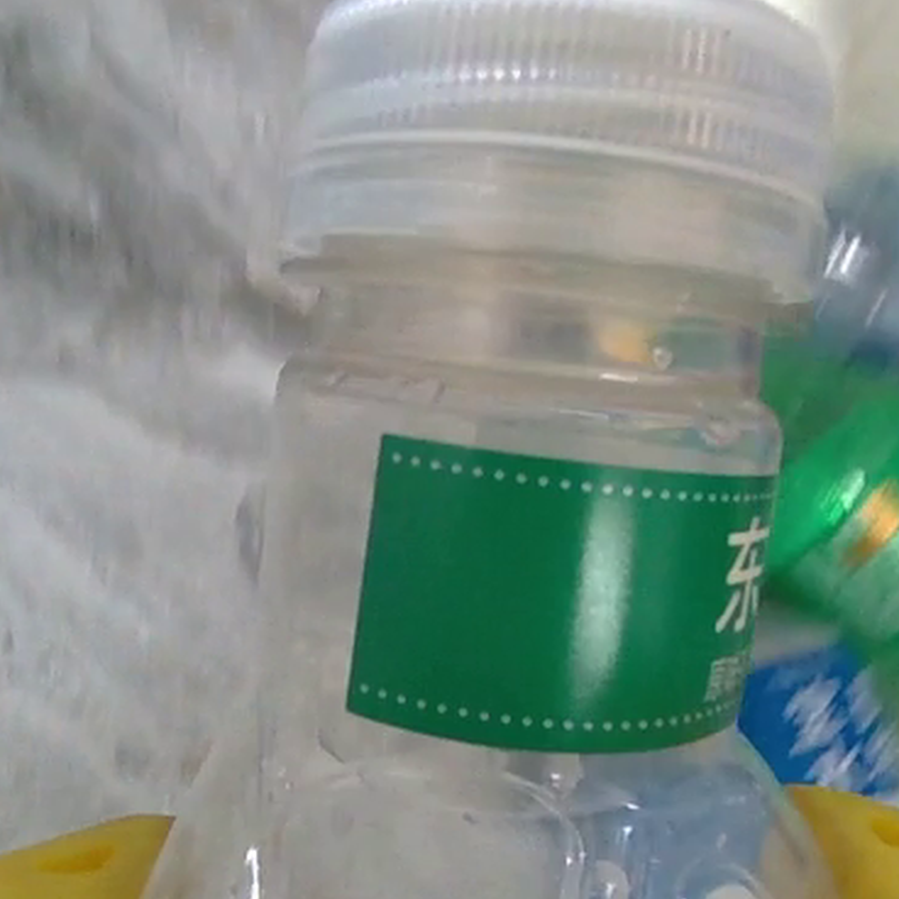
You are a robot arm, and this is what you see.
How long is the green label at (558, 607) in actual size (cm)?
3.2 cm
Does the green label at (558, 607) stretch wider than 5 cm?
no
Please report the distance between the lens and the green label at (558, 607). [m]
0.069 m
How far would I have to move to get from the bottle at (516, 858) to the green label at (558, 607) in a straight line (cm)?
1.8 cm
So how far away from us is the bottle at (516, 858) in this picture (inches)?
2.7 in
